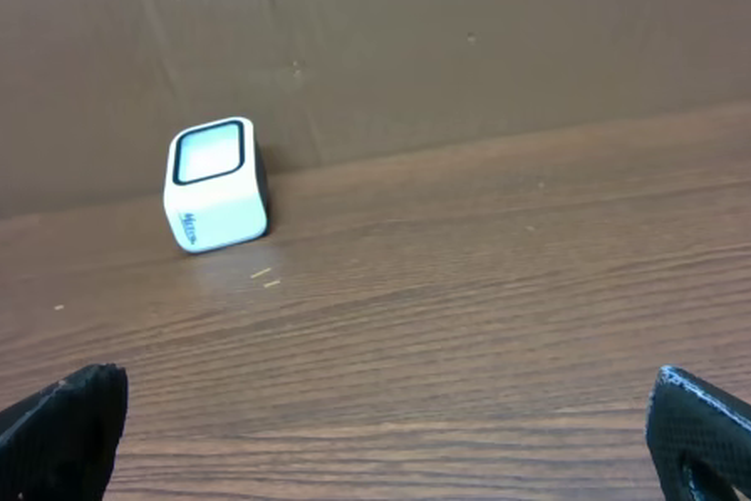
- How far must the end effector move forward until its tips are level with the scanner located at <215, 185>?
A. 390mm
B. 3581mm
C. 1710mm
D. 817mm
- A
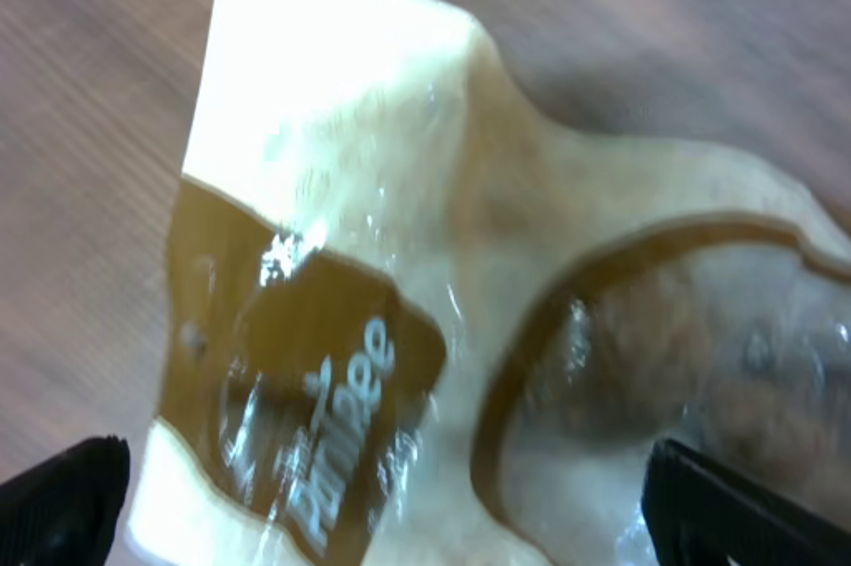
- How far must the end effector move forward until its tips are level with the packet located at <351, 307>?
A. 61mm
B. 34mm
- B
